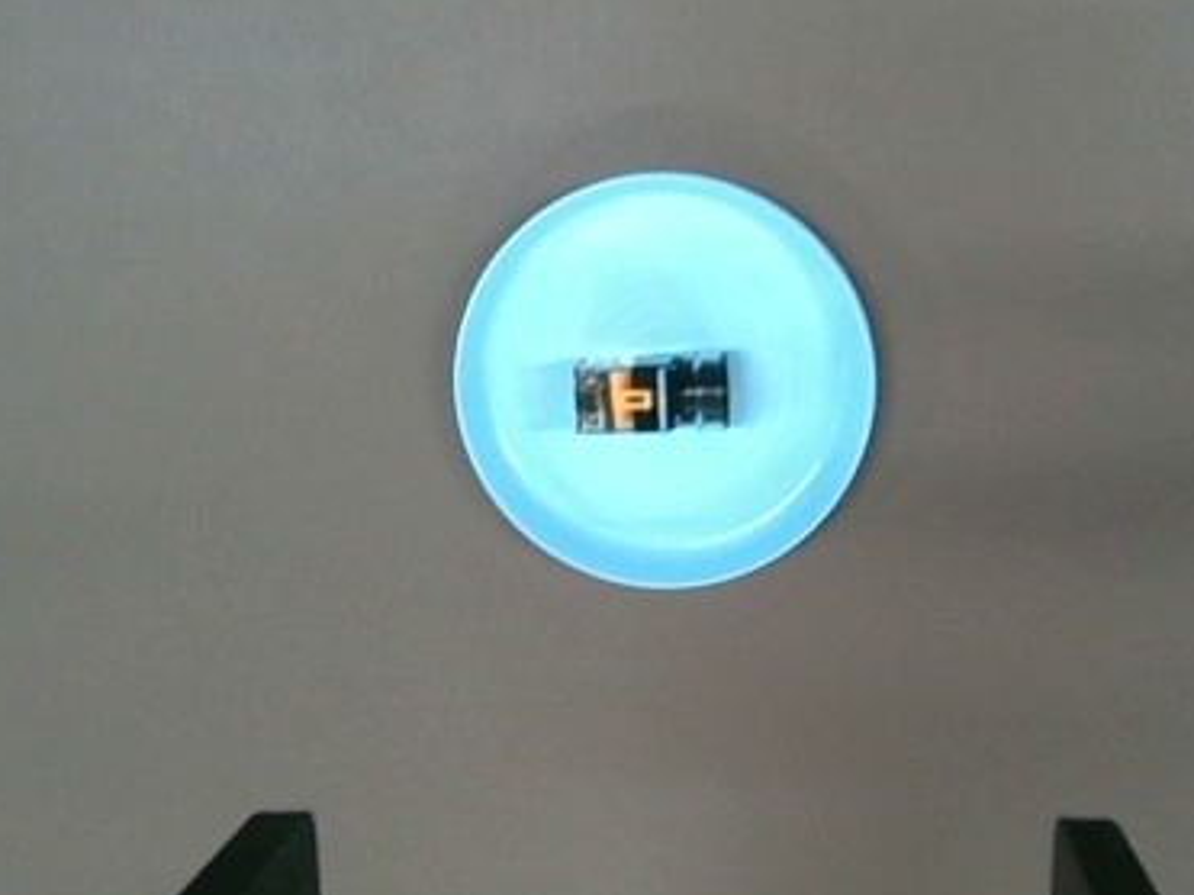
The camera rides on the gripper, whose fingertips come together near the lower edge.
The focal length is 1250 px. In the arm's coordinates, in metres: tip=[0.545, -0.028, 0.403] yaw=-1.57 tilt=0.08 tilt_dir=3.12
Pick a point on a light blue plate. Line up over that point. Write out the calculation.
Light blue plate: pixel (658, 259)
Spot straight below the gripper: (742, 401)
Error right in the image ≈ -0.036 m
Error up in the image ≈ 0.065 m
Image right, in the arm's axes = (cos(yaw), sin(yaw)) = (cos(-1.57), sin(-1.57)) = (0.001, -1.000)
Image up, in the arm's axes = (-sin(yaw), cos(yaw)) = (1.000, 0.001)
Move = error right × image right + error up × image up = -0.036 × (0.001, -1.000) + 0.065 × (1.000, 0.001) = (0.065, 0.036) m
Goal = tip + move = (0.545, -0.028) + (0.065, 0.036) = (0.610, 0.008) m
Length of the move = √(0.065² + 0.036²) = 0.074 m
Lined up before moving (within 0.02 m)? 0.074 ≥ 0.02, so no
